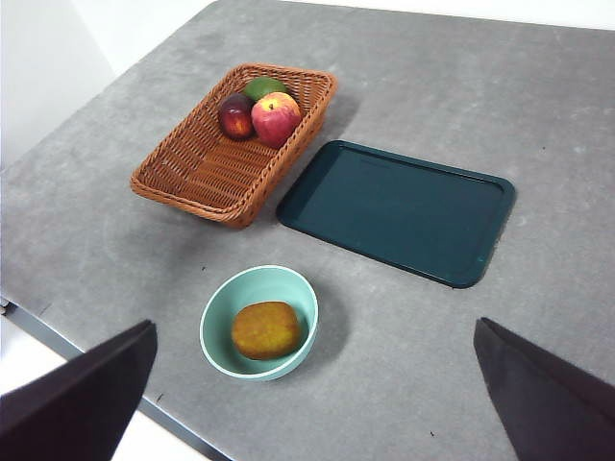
Question: Does reaching the orange-yellow fruit mean moving the hand left or right?
Answer: Left, that's it.

Question: Is the teal-green bowl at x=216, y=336 less than 230 mm from the gripper's fingertips?
Answer: no

Question: Is the flat dark teal rectangular plate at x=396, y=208 to the gripper's left or to its right?
Answer: I'd say right.

Question: What forward advance puts the fingertips level with the orange-yellow fruit?
Answer: Around 259 mm to go.

